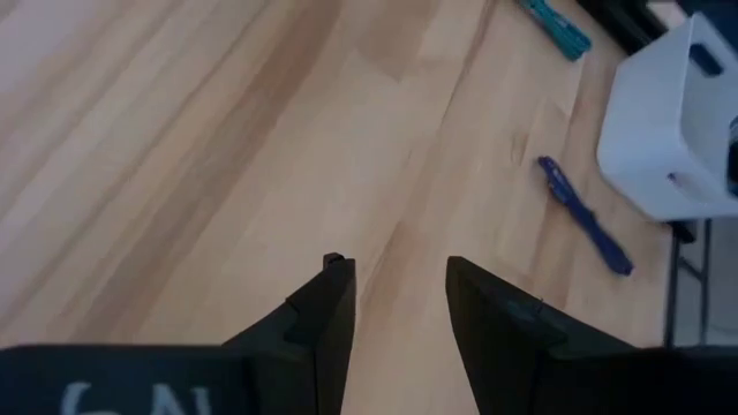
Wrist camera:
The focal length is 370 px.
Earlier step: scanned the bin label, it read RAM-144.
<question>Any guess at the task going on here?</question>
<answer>maybe putting the bundled cords in a bin</answer>
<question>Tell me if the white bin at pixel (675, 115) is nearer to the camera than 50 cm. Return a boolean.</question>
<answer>True</answer>
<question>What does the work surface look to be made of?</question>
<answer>It looks like wood, with light and darker strips joined together.</answer>
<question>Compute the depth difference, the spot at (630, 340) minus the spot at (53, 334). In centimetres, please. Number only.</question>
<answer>19.3</answer>
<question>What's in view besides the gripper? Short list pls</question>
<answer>wood tabletop, white bin, teal bundle, dark blue bundle</answer>
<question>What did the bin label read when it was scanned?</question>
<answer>The bin label read RAM-144.</answer>
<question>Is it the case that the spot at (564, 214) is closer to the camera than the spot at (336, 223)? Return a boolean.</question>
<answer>False</answer>
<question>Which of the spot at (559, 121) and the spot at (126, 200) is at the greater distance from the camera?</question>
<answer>spot at (559, 121)</answer>
